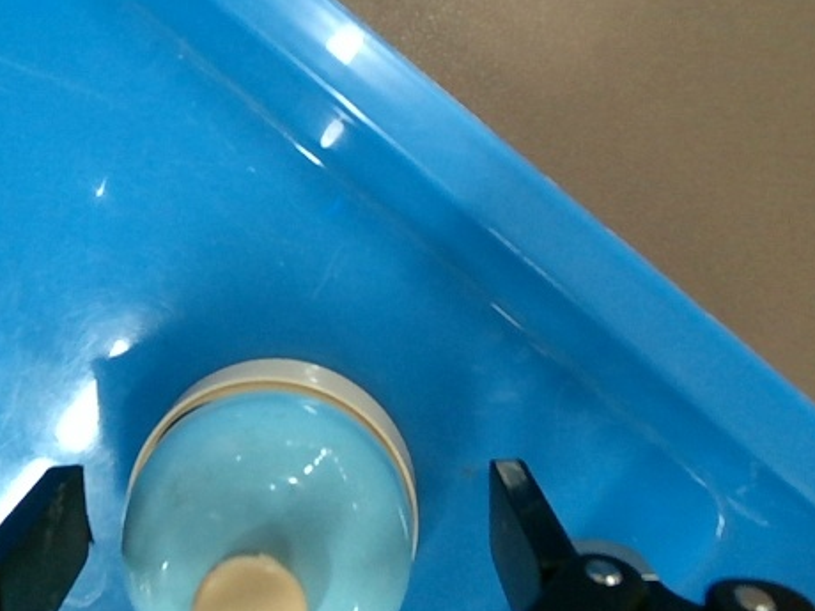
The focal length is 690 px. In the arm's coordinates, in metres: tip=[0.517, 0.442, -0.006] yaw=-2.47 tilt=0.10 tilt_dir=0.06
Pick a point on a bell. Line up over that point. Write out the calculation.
Bell: at (296, 456)
Spot straight below the gripper: (288, 475)
Offset right in the picture ~ 0.007 m
Offset up in the picture ~ 0.018 m
Picture right, in the arm's axes = (cos(yaw), sin(yaw)) = (cos(-2.47), sin(-2.47)) = (-0.783, -0.622)
Picture up, in the arm's axes = (-sin(yaw), cos(yaw)) = (0.622, -0.783)
Move = offset right * picture right + offset up * picture up = 0.007 * (-0.783, -0.622) + 0.018 * (0.622, -0.783) = (0.006, -0.018) m
New position = tip + move = (0.517, 0.442) + (0.006, -0.018) = (0.523, 0.424) m
Distance to move = sqrt(0.006**2 + (-0.018)**2) = 0.019 m
Lined up before moving (within 0.02 m)? 0.019 < 0.02, so yes
